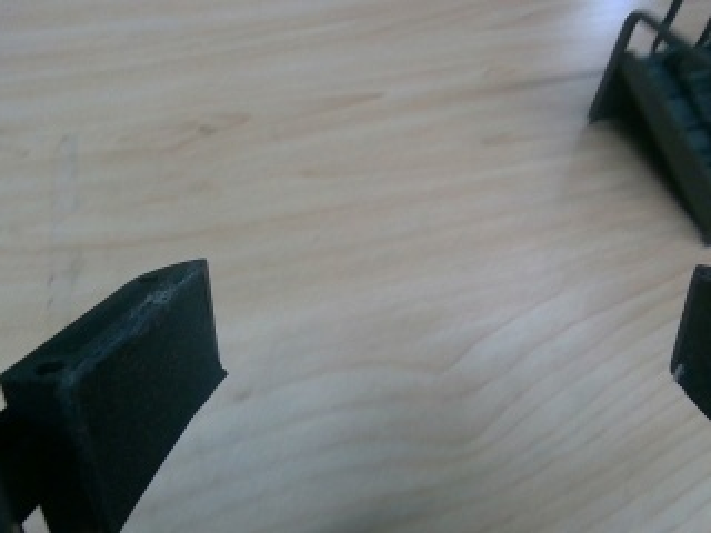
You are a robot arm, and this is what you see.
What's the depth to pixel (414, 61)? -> 28.5 cm
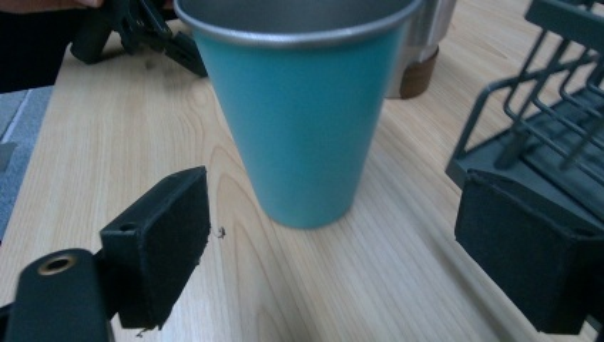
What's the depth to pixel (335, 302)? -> 14.3 cm
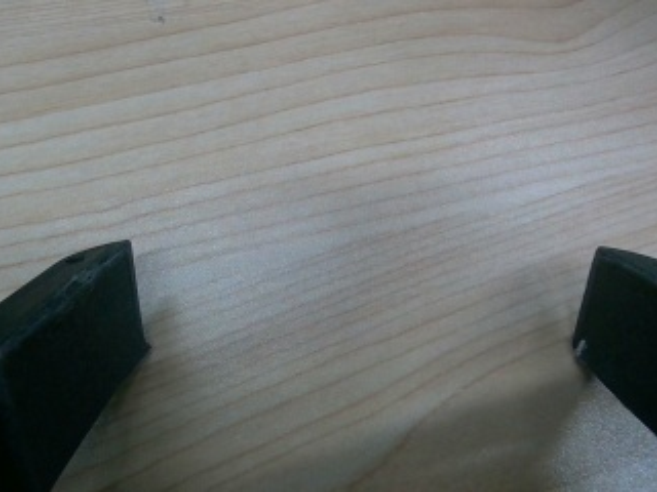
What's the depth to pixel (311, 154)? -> 11.8 cm
